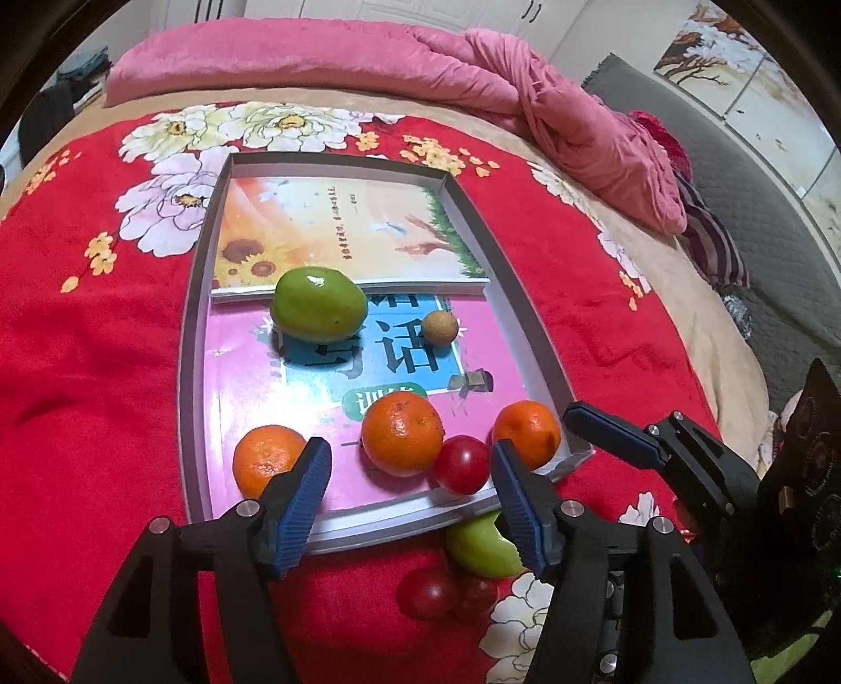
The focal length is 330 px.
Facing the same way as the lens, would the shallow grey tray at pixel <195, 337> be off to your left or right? Left.
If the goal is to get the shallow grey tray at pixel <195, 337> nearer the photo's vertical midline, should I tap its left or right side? Left.
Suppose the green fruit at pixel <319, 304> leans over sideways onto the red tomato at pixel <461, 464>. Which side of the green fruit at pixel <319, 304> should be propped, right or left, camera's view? Right.
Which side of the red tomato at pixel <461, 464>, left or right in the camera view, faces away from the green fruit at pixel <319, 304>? Right.
